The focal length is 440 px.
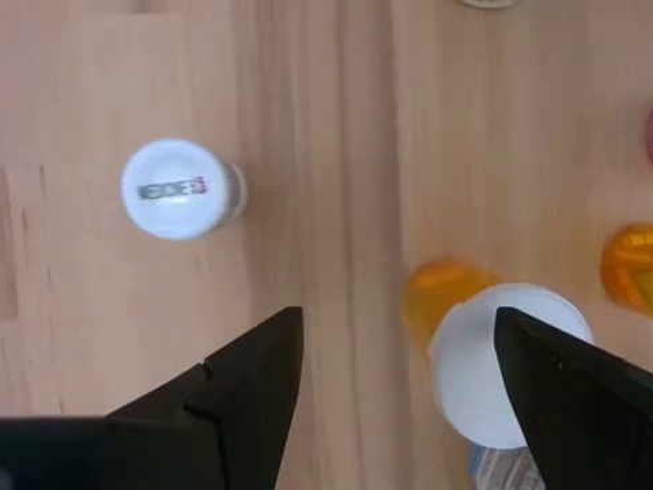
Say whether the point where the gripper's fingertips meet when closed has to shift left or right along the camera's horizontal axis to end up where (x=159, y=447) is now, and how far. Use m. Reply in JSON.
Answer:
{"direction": "left", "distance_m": 0.037}

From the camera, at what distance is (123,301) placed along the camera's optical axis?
0.735 ft

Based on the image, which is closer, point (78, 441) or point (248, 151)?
point (78, 441)

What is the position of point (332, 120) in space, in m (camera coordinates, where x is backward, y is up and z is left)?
(-0.214, 0.060, -0.003)

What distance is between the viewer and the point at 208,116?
21.4 cm

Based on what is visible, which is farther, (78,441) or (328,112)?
(328,112)

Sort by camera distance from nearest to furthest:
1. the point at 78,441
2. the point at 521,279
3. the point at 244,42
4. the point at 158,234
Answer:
the point at 78,441 < the point at 158,234 < the point at 521,279 < the point at 244,42

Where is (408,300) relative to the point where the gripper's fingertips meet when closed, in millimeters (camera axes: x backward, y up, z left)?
(-70, -3, -14)

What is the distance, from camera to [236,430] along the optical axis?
65 millimetres

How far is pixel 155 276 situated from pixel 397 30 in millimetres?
159

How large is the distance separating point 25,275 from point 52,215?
0.106ft

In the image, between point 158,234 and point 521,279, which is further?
point 521,279

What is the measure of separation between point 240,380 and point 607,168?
0.176 m

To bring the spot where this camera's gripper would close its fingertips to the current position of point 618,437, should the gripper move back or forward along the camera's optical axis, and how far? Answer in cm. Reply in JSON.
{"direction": "back", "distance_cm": 4.9}

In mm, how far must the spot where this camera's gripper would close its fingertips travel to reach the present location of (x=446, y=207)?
81

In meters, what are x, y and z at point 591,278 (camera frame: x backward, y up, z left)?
(-0.178, -0.014, -0.113)

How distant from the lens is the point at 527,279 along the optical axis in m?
0.178

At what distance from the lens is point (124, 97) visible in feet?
0.700

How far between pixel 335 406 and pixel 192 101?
168mm

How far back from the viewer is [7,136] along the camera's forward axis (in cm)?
21.5

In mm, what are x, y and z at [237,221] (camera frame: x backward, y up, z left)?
(-220, 12, 43)

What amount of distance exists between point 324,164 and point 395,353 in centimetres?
10.4

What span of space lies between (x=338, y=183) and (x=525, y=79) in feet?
0.312

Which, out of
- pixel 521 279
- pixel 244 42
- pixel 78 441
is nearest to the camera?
pixel 78 441

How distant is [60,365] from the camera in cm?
22.8

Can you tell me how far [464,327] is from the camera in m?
0.111

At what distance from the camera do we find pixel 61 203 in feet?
0.717
